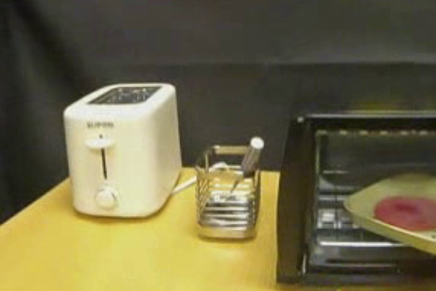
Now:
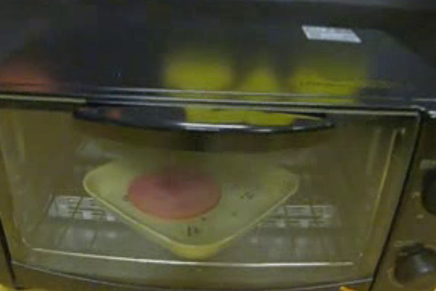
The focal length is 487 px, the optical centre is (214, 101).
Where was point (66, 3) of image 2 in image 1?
[271, 68]
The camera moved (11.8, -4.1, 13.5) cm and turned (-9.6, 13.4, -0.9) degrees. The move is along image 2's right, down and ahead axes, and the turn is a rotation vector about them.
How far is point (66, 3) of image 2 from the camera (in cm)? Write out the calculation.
In image 1: (271, 68)
Lens distortion: too large to triangulate
Depth ≈ 64.8 cm
